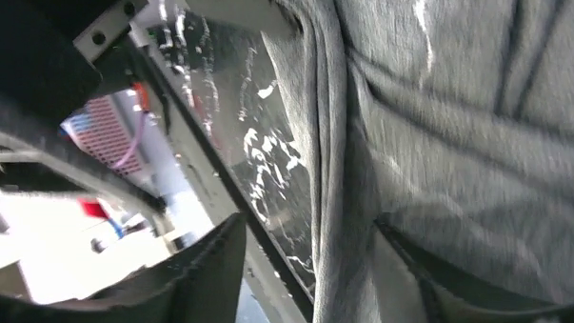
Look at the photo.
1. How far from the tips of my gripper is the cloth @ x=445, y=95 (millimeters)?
75
